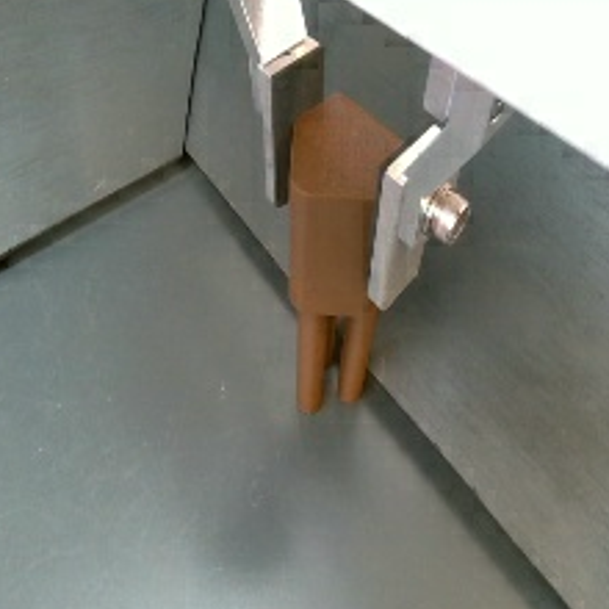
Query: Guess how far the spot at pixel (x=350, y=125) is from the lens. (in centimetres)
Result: I'd estimate 14.8 cm.
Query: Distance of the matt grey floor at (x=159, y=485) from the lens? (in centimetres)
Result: That's 18.4 cm.
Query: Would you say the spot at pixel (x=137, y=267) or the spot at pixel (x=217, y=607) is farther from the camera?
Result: The spot at pixel (x=137, y=267), it's more distant.
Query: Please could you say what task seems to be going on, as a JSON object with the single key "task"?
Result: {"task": "gripping a brown plug-like object with prongs"}
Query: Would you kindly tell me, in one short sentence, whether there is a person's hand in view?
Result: No, there is no hand in view.
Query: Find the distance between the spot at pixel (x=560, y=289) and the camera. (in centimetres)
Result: It's roughly 16.1 cm from the lens.
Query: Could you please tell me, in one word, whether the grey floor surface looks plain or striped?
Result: Plain
